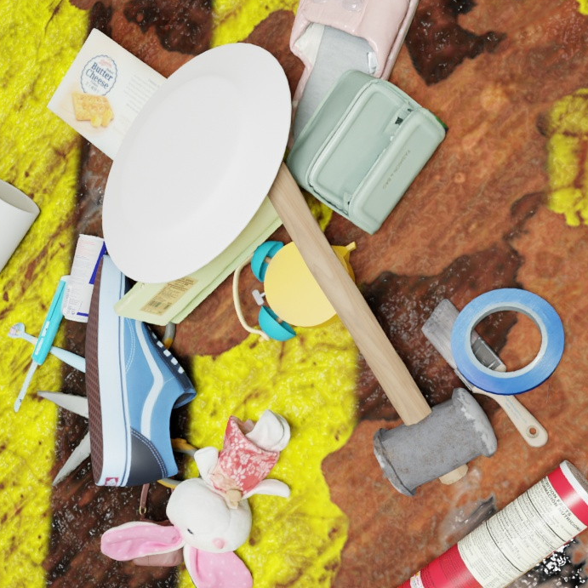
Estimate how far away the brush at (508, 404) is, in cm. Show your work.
Edge pixels: (432, 311), (545, 444)
Actual size across the line of sight ~ 15.3 cm
Size in the image = sqrt((545 - 432)**2 + (444 - 311)**2) = 175 px
Focal length ~ 780 px
Distance from the camera = focal length * actual size / size in the image = 780 * 15.3 / 175 = 68.2 cm
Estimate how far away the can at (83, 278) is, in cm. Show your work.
Edge pixels: (93, 236), (72, 320)
Actual size across the line of sight ~ 9.7 cm
Size in the image = sqrt((93 - 72)**2 + (320 - 236)**2) = 87 px
Distance from the camera = focal length * actual size / size in the image = 780 * 9.7 / 87 = 87.0 cm
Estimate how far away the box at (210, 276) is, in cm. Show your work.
Edge pixels: (119, 315), (278, 215)
Actual size across the line of sight ~ 18.1 cm
Size in the image = sqrt((278 - 119)**2 + (315 - 215)**2) = 188 px
Distance from the camera = focal length * actual size / size in the image = 780 * 18.1 / 188 = 75.1 cm
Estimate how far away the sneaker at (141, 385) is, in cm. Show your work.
Edge pixels: (106, 254), (122, 487)
Actual size across the line of sight ~ 23.5 cm
Size in the image = sqrt((122 - 106)**2 + (487 - 254)**2) = 234 px
Distance from the camera = focal length * actual size / size in the image = 780 * 23.5 / 234 = 78.3 cm
